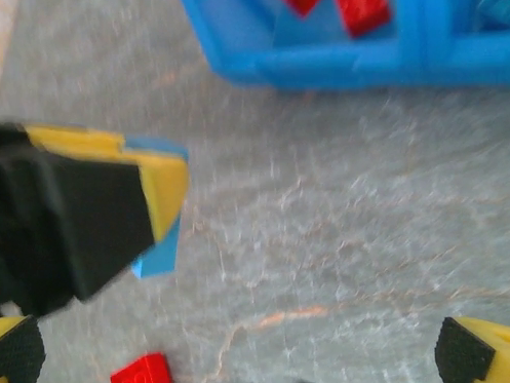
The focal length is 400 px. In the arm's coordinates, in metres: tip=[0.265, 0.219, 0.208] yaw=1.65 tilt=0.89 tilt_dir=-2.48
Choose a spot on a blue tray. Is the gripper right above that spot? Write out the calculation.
Blue tray: at (443, 38)
Going straight down, the gripper lands at: (414, 305)
Offset right in the image: about 0.042 m
Offset up in the image: about 0.136 m
Image right, in the arm's axes = (cos(yaw), sin(yaw)) = (cos(1.65), sin(1.65)) = (-0.079, 0.997)
Image up, in the arm's axes = (-sin(yaw), cos(yaw)) = (-0.997, -0.079)
Move = offset right * image right + offset up * image up = 0.042 * (-0.079, 0.997) + 0.136 * (-0.997, -0.079) = (-0.139, 0.031) m
New position = tip + move = (0.265, 0.219) + (-0.139, 0.031) = (0.126, 0.250) m
Distance to move = sqrt((-0.139)^2 + 0.031^2) = 0.142 m
Lined up (within 0.02 m)? 0.142 >= 0.02, so no
